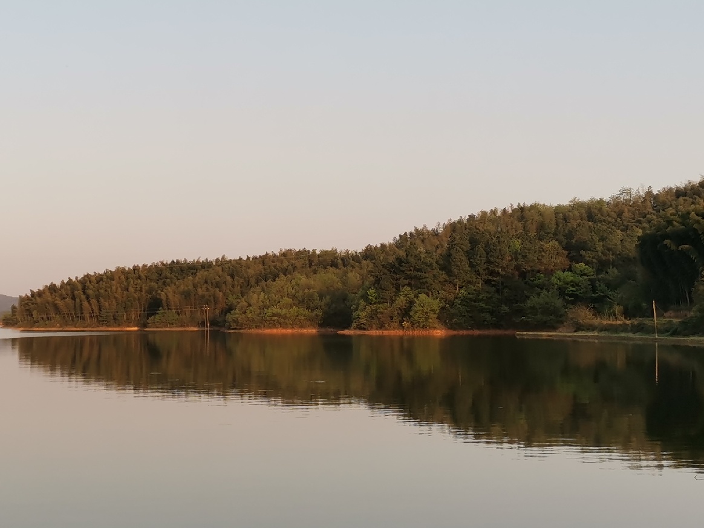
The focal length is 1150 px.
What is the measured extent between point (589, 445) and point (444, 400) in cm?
1400

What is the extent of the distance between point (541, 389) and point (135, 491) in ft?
92.9

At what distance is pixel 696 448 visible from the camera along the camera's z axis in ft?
96.3

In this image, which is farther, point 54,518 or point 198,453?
point 198,453

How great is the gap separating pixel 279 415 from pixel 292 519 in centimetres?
1872

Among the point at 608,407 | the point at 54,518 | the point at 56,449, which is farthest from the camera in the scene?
the point at 608,407

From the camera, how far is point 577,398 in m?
43.9

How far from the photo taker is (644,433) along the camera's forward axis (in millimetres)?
32672

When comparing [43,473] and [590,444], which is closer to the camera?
[43,473]

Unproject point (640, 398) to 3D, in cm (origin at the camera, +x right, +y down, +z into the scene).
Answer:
(1036, 491, 4346)

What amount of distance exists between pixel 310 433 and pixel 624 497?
484 inches

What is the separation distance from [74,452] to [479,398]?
19887 millimetres

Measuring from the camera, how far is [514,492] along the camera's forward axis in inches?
902

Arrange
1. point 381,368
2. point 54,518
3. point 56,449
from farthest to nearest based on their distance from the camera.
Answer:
point 381,368 > point 56,449 > point 54,518

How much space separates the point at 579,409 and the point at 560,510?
19.2 m

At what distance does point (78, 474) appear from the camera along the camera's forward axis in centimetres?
2501

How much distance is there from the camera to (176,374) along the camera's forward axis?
63.6 metres

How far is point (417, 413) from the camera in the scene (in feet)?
128

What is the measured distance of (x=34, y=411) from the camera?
40719mm

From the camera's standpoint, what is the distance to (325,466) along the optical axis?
2640 centimetres

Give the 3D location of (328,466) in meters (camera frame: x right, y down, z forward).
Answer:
(-0.56, 4.63, 26.41)

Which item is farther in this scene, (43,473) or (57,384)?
(57,384)

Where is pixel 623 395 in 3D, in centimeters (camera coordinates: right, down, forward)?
(1008, 495, 4494)
